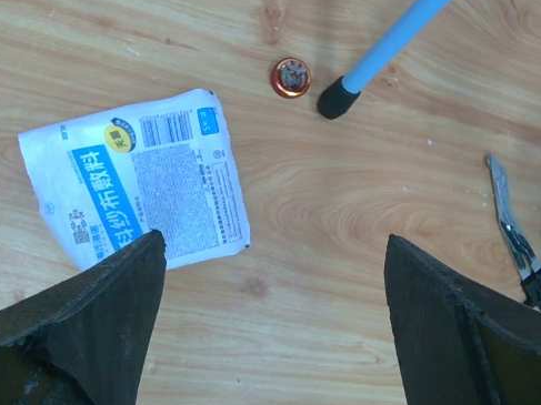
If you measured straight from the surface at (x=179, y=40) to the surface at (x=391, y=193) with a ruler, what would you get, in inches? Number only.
6.8
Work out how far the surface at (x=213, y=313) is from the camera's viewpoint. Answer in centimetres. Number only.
29.2
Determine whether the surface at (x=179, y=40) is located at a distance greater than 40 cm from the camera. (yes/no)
no
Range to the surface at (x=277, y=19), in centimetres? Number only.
30.9
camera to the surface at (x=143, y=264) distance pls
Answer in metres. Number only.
0.127
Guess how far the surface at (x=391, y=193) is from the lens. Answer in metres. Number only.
0.332
